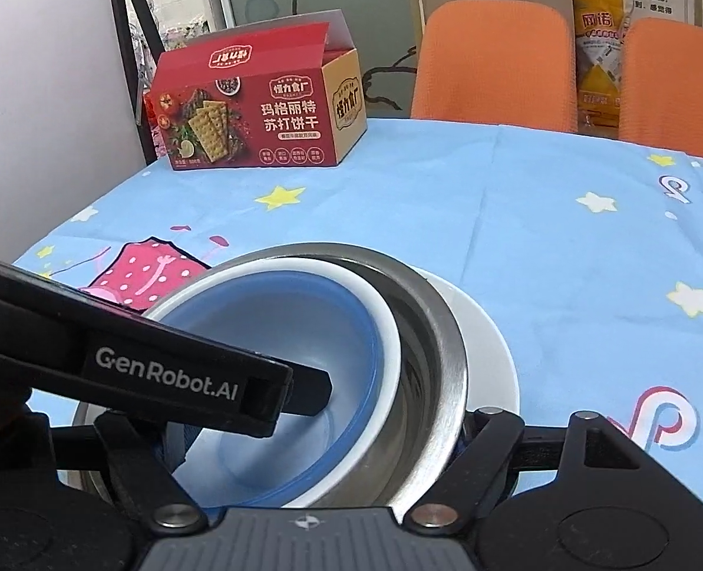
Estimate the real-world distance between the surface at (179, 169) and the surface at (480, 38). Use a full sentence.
The surface at (480, 38) lies at a distance from the surface at (179, 169) of about 68.6 cm.

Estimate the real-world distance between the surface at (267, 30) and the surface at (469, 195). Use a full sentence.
The surface at (469, 195) lies at a distance from the surface at (267, 30) of about 28.0 cm.

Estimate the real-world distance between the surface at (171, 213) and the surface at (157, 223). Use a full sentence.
The surface at (157, 223) lies at a distance from the surface at (171, 213) of about 1.9 cm.

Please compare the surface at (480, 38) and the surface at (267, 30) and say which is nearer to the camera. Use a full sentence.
Comparing how far the surface at (480, 38) and the surface at (267, 30) are from the camera, the nearer is the surface at (267, 30).

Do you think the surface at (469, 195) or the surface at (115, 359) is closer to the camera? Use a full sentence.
Comparing the surface at (469, 195) with the surface at (115, 359), the nearer to the camera is the surface at (115, 359).

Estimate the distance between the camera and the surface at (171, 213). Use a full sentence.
The surface at (171, 213) is at a depth of 41.7 cm.

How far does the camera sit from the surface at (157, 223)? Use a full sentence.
From where the picture was taken, the surface at (157, 223) is about 40.5 cm away.

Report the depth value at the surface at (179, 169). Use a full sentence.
Seen from the camera, the surface at (179, 169) lies at a depth of 51.7 cm.

